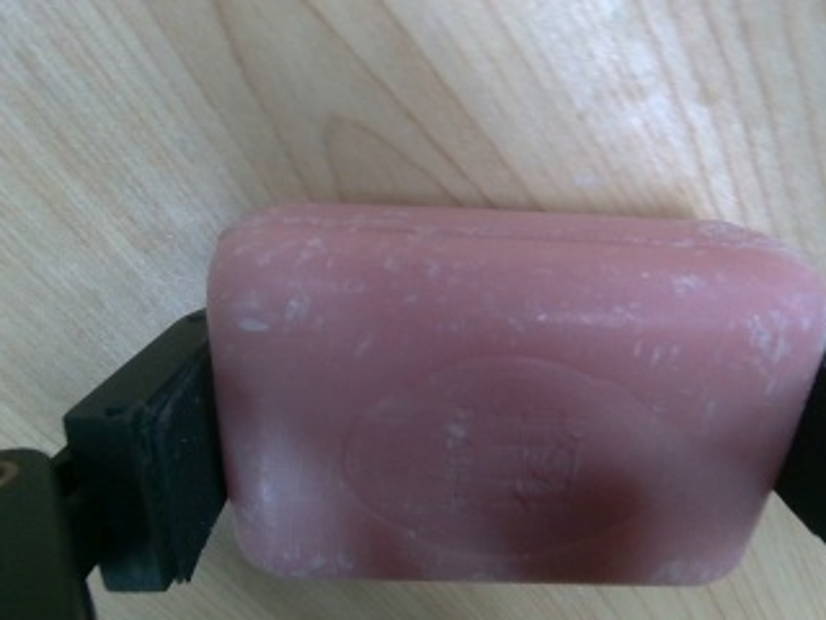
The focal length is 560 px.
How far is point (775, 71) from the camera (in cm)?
8.4
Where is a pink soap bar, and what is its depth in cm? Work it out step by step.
Position in the image: (514, 381)
Edge pixels: (218, 389), (804, 400)
Size in pixels = √((804 − 218)² + (400 − 389)²) = 586 px
Physical size ≈ 7.1 cm
Depth = focal length × physical size ÷ size in pixels = 560 × 7.1 ÷ 586 = 6.8 cm
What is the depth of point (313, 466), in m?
0.070
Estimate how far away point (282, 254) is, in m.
0.061
